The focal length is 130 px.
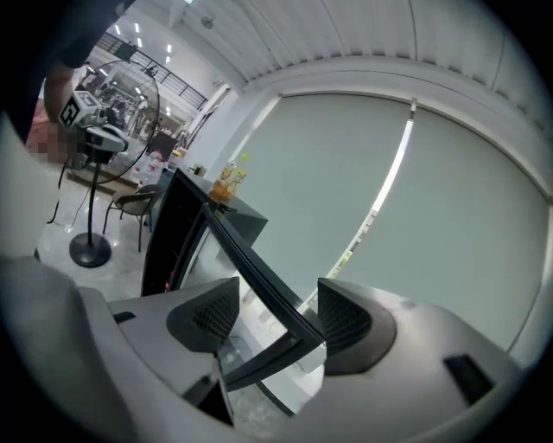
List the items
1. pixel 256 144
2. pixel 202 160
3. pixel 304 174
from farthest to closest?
pixel 202 160, pixel 256 144, pixel 304 174

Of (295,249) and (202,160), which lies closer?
(295,249)

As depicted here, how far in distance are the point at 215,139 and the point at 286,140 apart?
138.3 cm

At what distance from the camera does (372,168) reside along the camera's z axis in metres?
0.762

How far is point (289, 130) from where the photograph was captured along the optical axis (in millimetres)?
1291

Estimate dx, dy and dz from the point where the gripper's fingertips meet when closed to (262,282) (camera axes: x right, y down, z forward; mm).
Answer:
(-20, 51, 86)

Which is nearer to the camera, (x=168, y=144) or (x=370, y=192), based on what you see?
(x=370, y=192)

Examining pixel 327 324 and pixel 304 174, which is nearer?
pixel 327 324

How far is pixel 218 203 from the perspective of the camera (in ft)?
1.176

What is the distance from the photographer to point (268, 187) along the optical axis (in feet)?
4.042

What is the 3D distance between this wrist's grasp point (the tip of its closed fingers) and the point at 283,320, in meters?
0.112

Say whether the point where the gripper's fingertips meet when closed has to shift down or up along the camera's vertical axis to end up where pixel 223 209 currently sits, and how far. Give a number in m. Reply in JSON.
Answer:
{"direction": "up", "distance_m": 0.073}

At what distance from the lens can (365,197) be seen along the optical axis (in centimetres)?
75.2

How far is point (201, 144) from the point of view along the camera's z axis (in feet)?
7.526

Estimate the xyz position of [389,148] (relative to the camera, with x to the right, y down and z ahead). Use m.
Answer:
(0.793, -0.491, 0.714)

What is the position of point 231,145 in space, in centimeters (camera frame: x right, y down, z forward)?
(-66.7, -97.3, 161.7)

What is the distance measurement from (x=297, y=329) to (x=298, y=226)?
0.831 metres

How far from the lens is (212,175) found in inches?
64.95

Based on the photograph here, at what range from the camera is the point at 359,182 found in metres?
0.797

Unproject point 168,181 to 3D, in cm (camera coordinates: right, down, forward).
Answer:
(-134.2, -42.6, 128.1)

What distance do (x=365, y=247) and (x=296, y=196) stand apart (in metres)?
0.611

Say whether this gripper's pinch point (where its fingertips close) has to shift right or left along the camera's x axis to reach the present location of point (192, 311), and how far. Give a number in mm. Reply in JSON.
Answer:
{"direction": "left", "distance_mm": 32}

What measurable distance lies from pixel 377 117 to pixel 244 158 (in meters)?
1.173

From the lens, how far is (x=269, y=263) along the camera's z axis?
3.338 ft

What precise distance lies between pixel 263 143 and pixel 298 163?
67.4cm

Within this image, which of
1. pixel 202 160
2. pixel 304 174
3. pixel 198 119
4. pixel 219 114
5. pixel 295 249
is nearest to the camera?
pixel 295 249

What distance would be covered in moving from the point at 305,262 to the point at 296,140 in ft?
3.678
